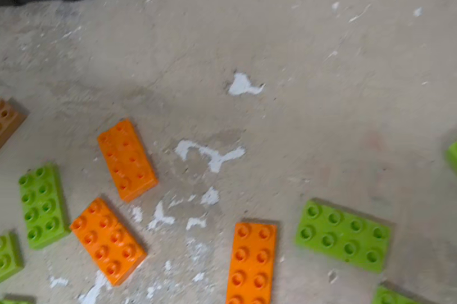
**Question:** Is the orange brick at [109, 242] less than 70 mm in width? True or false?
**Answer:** True

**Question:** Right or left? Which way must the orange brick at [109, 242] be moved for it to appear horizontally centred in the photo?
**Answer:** right

